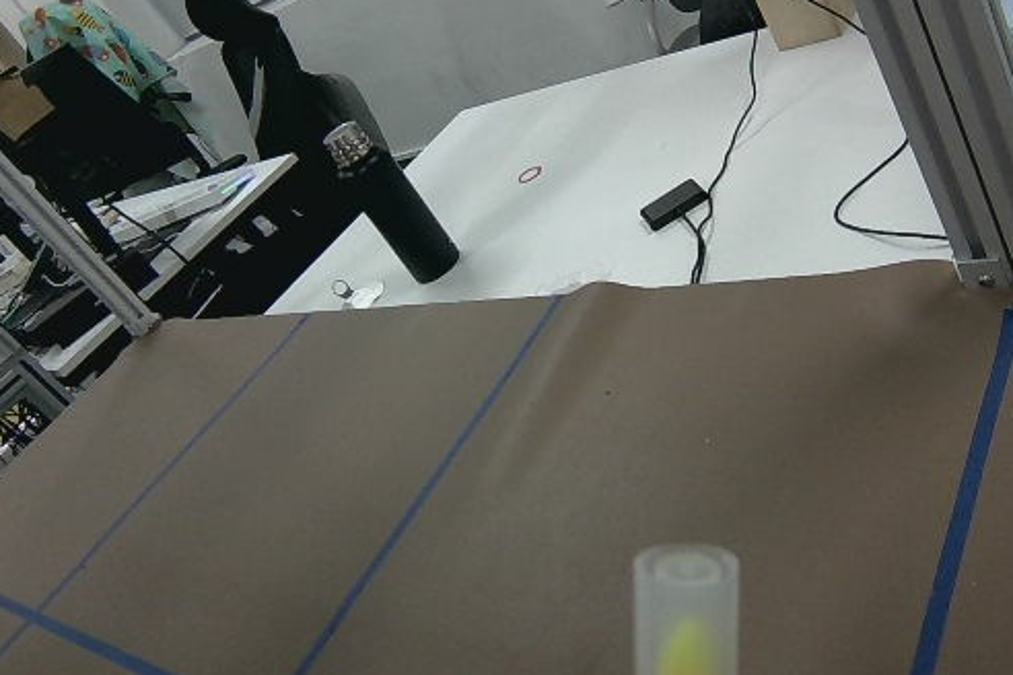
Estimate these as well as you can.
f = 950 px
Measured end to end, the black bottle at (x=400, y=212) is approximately 0.23 m.
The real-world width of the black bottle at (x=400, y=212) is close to 0.07 m.
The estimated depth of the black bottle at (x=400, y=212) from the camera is 1.22 m.
